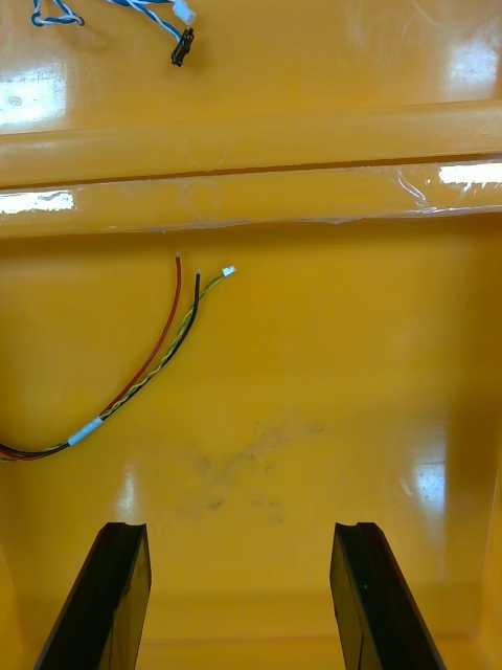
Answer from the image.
For this photo, is point column 141, row 421 or point column 229, row 206 closer to the camera?
A) point column 141, row 421 B) point column 229, row 206
B
Which lies at the greater depth: point column 25, row 635 or point column 466, row 25?
A) point column 25, row 635 B) point column 466, row 25
A
From the camera, how far is point column 340, row 228?
A) 197 millimetres B) 94 millimetres
A
How far away from the viewer does point column 45, row 364 sit?
A) 465 millimetres B) 103 millimetres C) 219 millimetres
C
